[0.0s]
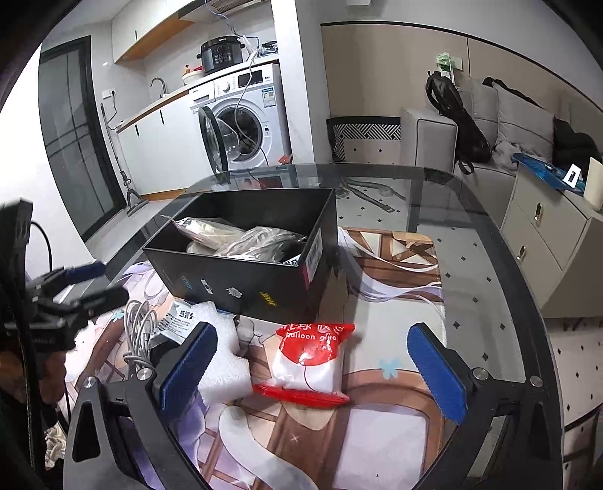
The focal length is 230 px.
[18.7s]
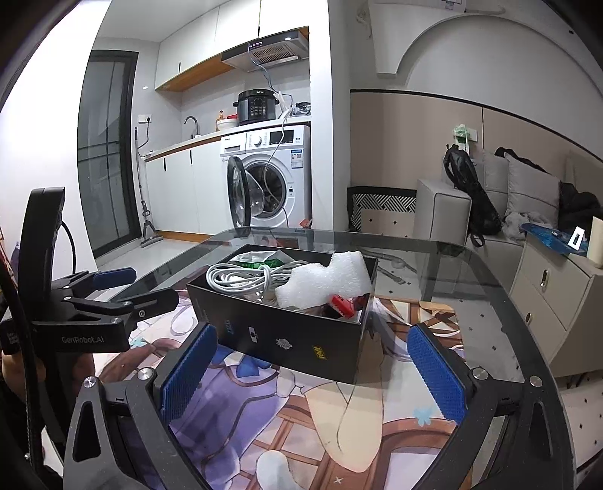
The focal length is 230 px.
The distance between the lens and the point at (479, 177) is 45.5in.
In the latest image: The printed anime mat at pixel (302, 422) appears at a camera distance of 6.0in.
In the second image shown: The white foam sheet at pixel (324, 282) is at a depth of 7.7in.
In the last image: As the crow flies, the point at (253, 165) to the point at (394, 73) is 49.7in.
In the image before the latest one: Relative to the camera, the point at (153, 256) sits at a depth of 7.7in.
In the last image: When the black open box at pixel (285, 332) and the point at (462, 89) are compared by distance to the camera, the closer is the black open box at pixel (285, 332).
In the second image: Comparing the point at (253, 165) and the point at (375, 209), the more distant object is the point at (375, 209).
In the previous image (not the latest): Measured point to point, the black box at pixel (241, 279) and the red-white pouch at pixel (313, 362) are 3.2in apart.
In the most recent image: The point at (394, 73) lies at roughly 47.7in from the camera.
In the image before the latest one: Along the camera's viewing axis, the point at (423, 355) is 3.5in out.
